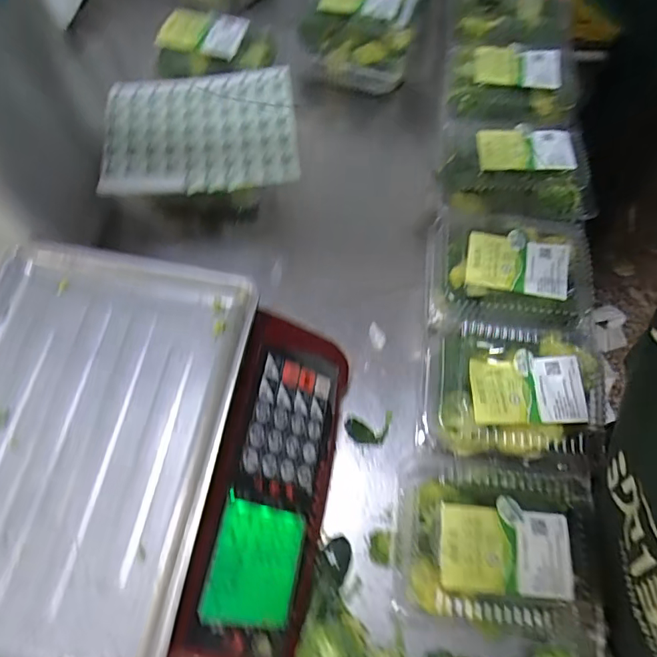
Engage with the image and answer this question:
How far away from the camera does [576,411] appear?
439mm

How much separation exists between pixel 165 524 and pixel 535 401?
1.087ft

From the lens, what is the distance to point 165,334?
44.4 cm

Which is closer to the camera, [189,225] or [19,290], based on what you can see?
[19,290]

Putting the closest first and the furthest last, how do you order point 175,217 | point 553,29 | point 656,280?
point 175,217 < point 553,29 < point 656,280

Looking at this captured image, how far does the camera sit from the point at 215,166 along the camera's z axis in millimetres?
526

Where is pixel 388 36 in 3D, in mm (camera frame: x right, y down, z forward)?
(79, -386, 655)

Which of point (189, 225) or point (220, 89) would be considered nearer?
point (220, 89)

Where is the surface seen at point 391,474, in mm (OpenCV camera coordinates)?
(65, 150, 512)

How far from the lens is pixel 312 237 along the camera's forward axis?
88.8 cm

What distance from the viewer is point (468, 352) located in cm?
48.4

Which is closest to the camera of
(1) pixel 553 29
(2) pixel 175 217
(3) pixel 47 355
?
(3) pixel 47 355

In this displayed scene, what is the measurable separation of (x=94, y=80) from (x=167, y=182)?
0.341 m

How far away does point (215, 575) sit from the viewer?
39.5 cm

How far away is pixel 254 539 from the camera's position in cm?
42.5

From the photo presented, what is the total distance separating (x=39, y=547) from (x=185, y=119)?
1.456ft

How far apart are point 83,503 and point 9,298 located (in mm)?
197

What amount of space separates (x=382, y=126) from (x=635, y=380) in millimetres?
552

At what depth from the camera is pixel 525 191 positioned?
55.7 centimetres

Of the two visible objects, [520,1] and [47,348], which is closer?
[47,348]

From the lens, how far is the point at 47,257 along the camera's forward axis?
0.450 meters

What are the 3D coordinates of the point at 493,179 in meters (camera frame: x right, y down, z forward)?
(0.186, -0.168, 0.560)

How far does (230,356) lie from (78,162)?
26.7 centimetres
